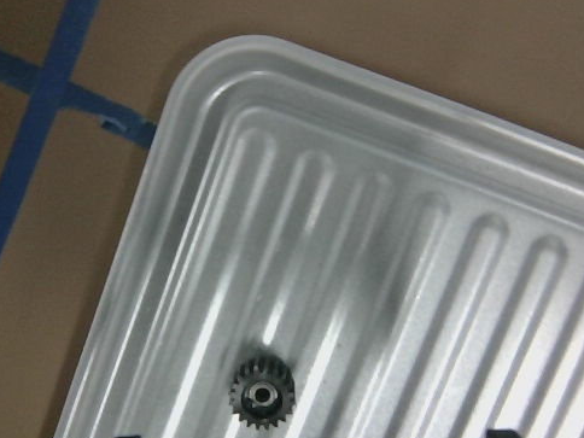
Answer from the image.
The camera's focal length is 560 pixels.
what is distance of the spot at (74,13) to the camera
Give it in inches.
7.2
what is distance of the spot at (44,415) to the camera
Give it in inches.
7.4
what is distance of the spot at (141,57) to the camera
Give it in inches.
7.2
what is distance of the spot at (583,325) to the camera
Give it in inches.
7.3
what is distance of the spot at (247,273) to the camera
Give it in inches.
7.3
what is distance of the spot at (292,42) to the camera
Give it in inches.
6.7
